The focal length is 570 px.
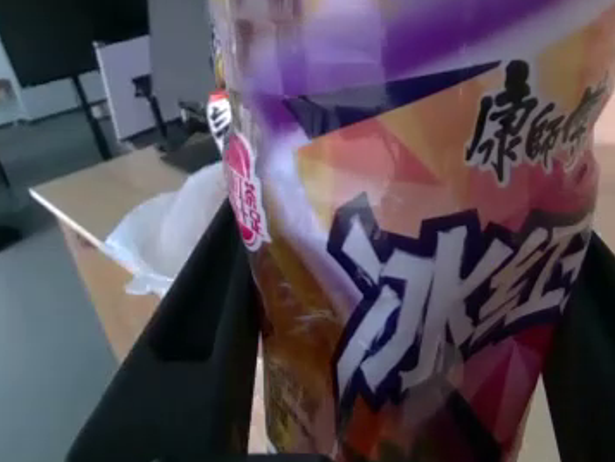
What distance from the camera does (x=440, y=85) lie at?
0.06 m

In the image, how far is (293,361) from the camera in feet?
0.30

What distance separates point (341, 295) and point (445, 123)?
28 mm

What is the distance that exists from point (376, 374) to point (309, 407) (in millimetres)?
16

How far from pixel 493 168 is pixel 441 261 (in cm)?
1.4

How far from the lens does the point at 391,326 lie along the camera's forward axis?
0.08 meters

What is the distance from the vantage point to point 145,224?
0.60 metres

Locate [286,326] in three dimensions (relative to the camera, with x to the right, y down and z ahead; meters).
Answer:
(-0.003, 0.015, 0.090)

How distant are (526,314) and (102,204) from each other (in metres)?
0.96

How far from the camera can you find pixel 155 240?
58.4 cm

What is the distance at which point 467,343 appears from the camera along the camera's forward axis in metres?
0.08

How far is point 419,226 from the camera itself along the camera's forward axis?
0.07 metres

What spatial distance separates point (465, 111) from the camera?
6.5 centimetres

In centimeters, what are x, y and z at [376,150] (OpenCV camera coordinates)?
(0.8, -1.0, 6.8)

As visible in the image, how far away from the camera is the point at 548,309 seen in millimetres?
84

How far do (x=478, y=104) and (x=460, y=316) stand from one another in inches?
1.19

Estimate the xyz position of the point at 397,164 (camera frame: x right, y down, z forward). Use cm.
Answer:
(1.1, -0.8, 6.8)
